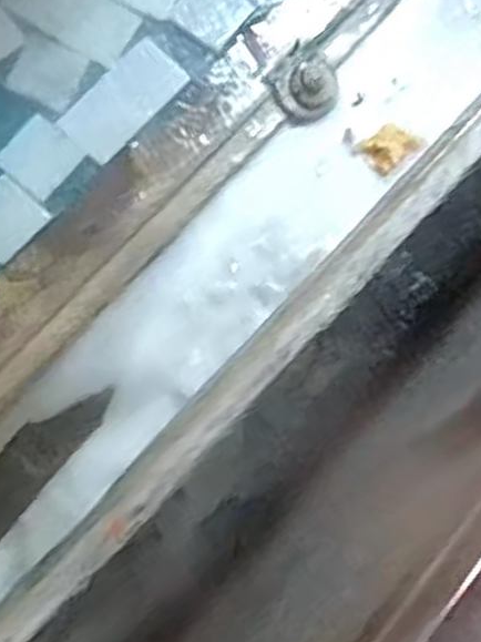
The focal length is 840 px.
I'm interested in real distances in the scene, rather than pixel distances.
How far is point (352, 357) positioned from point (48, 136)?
1.375ft

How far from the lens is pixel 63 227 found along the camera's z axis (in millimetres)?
564

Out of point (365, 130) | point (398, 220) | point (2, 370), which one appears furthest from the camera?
point (365, 130)

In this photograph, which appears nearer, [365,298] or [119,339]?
[119,339]

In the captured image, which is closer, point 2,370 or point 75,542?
point 75,542

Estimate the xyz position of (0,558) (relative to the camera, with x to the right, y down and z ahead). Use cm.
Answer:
(-15.7, 15.5, 54.3)

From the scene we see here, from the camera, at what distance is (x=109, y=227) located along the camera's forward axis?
570 millimetres

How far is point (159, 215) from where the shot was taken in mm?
577

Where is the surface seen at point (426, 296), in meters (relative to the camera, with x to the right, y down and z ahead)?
(0.189, -0.026, 0.887)

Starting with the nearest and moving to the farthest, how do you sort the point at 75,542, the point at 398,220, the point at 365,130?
the point at 75,542 < the point at 398,220 < the point at 365,130

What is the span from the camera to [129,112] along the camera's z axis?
1.899ft

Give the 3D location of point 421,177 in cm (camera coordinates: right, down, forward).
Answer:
(9.9, -7.9, 47.6)

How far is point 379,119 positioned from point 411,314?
1.031ft

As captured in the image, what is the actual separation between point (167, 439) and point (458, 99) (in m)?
0.339

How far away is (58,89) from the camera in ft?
1.883

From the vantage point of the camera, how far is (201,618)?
2.637 ft

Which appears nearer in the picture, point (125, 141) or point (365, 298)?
point (125, 141)

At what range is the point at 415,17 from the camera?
0.629m

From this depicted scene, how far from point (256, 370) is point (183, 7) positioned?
0.289m

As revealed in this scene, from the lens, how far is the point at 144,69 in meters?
0.584

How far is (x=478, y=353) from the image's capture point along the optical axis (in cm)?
88.6

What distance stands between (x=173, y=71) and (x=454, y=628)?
896mm

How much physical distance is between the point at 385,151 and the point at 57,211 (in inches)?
9.24
